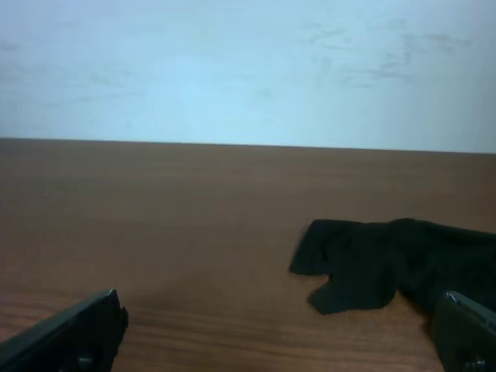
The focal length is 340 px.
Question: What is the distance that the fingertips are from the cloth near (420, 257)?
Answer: ~10.2 in

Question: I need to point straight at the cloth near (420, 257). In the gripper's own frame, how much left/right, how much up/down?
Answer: right by 5.2 in / down by 4.8 in

